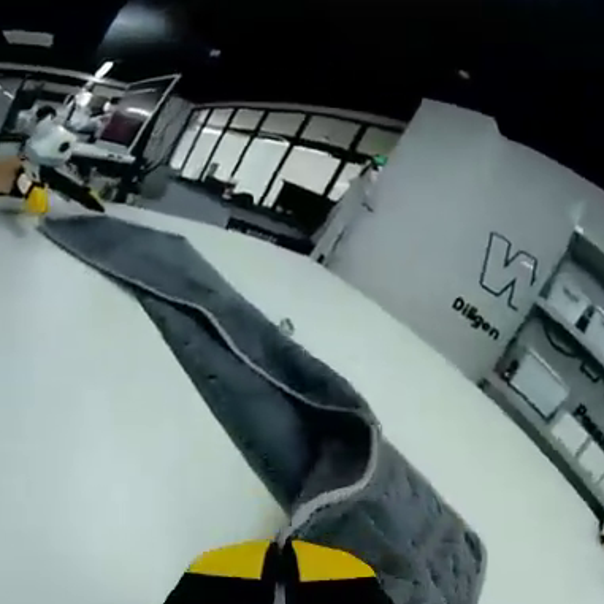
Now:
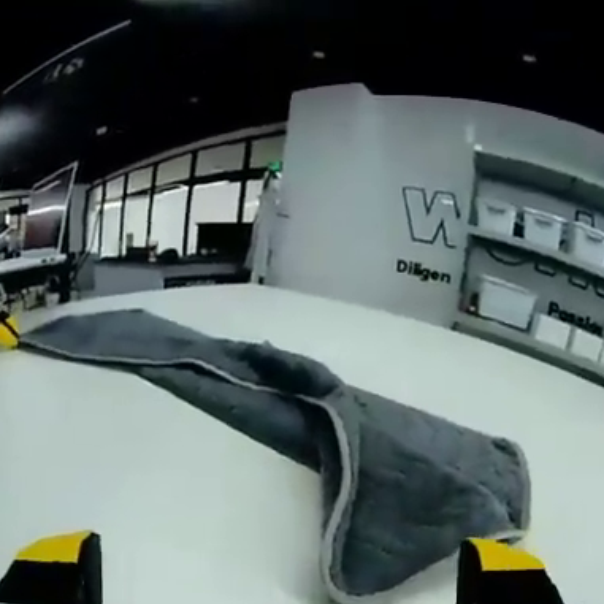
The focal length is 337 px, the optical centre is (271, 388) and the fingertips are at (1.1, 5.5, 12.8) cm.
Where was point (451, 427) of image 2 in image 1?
[432, 496]
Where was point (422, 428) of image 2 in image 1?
[403, 485]
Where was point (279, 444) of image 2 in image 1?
[241, 437]
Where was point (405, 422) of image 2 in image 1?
[390, 470]
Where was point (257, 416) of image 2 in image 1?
[235, 396]
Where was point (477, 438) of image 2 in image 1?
[452, 521]
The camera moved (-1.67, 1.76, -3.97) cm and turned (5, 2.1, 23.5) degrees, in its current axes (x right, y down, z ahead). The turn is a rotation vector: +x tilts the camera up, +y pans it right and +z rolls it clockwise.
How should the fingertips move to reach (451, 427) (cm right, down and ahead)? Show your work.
Match in image 1: (432, 496)
Lens distortion: noticeable, but triangulation still works here
Corrected for the turn = (432, 496) rotated by (-5, -2.1, -23.5) degrees = (456, 454)
Shift in y = 454 - 427 = 27 px
Pixels from centre = 454 - 388 = 66 px
Depth = (focal length · move down - pixels from centre · move ahead) / shift = (337 · 1.76 - 66 · (-3.97)) / 27 = (593.12 - (-262.02)) / 27 = 855.14 / 27 = 31.7 cm
Right of the camera ≈ 18.8 cm
Down from the camera ≈ 4.0 cm
From the fingertips = (right, down, depth) - fingertips = (18.8, 4.0, 31.7) - (1.1, 5.5, 12.8) = (17.7, -1.5, 18.9) cm
Would closing now pinch that exact spot? no
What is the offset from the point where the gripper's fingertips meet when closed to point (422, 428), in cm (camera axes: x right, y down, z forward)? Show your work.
Match in image 1: (403, 485)
Lens distortion: noticeable, but triangulation still works here
Corrected for the turn = (403, 485) rotated by (-5, -2.1, -23.5) degrees = (426, 456)
Shift in y = 456 - 428 = 28 px
Pixels from centre = 456 - 388 = 68 px
Depth = (focal length · move down - pixels from centre · move ahead) / shift = (337 · 1.76 - 68 · (-3.97)) / 28 = (593.12 - (-269.96)) / 28 = 863.08 / 28 = 30.8 cm
Right of the camera ≈ 14.9 cm
Down from the camera ≈ 3.9 cm
From the fingertips = (right, down, depth) - fingertips = (14.9, 3.9, 30.8) - (1.1, 5.5, 12.8) = (13.8, -1.6, 18.0) cm
Would closing now pinch that exact spot? no
